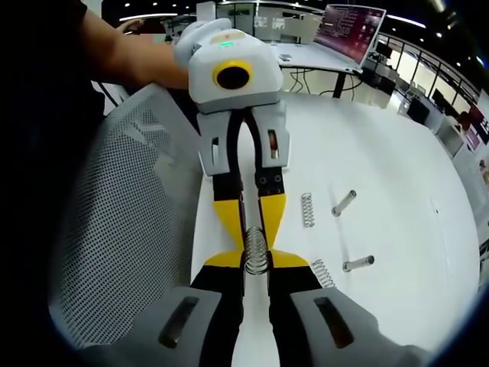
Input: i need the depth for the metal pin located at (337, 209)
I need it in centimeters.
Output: Estimated at 21.8 centimeters.
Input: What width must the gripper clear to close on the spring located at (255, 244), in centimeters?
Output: Probably around 1.7 centimeters.
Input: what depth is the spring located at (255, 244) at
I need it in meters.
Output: It's 0.122 meters away.
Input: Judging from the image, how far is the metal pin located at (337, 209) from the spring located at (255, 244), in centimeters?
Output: Around 16.1 centimeters, point to point.
